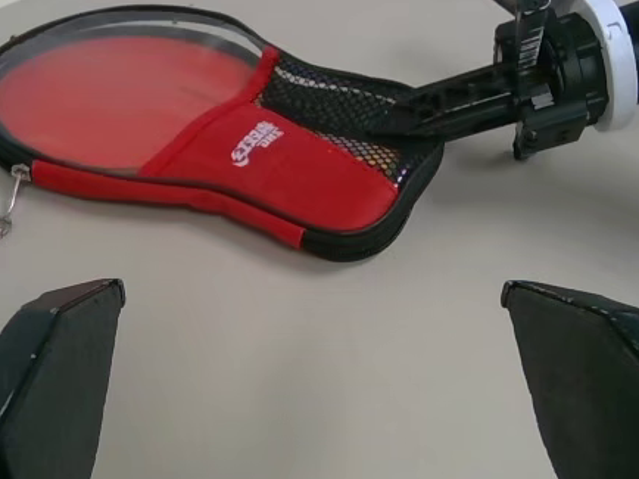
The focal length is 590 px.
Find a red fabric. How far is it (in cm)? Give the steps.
Pixel: (64, 180)
Edge pixels: (33, 167), (301, 230)
Size in pixels = √((301 − 33)² + (230 − 167)²) = 275 px
Real size ≈ 14.3 cm
Depth = focal length × real size ÷ size in pixels = 590 × 14.3 ÷ 275 = 30.7 cm
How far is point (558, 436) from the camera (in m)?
0.085
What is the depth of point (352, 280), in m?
0.284
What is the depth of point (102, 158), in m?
0.319
